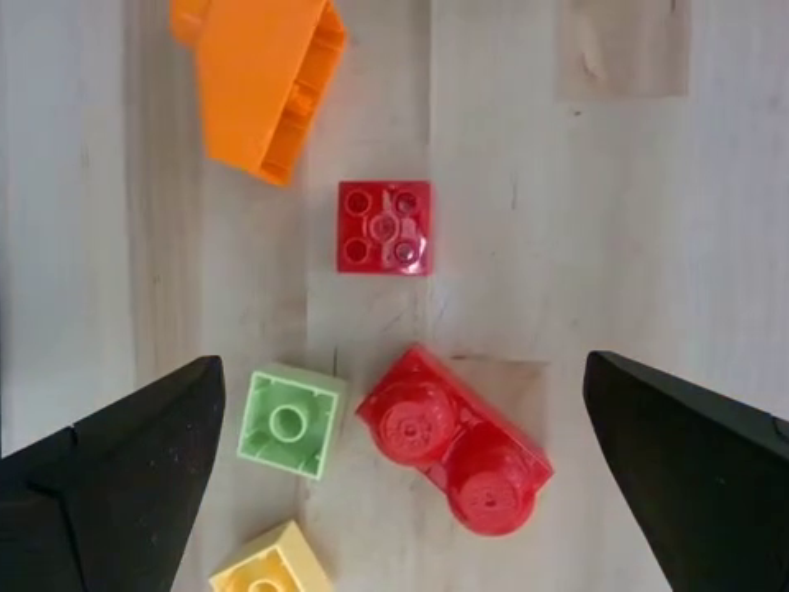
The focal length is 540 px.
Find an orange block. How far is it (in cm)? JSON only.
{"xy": [265, 43], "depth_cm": 17.2}
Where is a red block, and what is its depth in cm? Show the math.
Pixel: (444, 434)
Edges: (428, 477), (490, 407)
Span in pixels = √((490 − 428)² + (477 − 407)²) = 94 px
Physical span ≈ 3.1 cm
Distance from the camera = focal length × physical span ÷ span in pixels = 540 × 3.1 ÷ 94 = 17.8 cm
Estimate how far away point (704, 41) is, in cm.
17.7
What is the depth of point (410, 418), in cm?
16.5
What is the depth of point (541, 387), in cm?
19.2
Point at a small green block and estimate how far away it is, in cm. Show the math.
Pixel: (295, 395)
Edges: (276, 466), (302, 371)
Span in pixels = √((302 − 276)² + (466 − 371)²) = 98 px
Physical span ≈ 3.4 cm
Distance from the camera = focal length × physical span ÷ span in pixels = 540 × 3.4 ÷ 98 = 18.7 cm
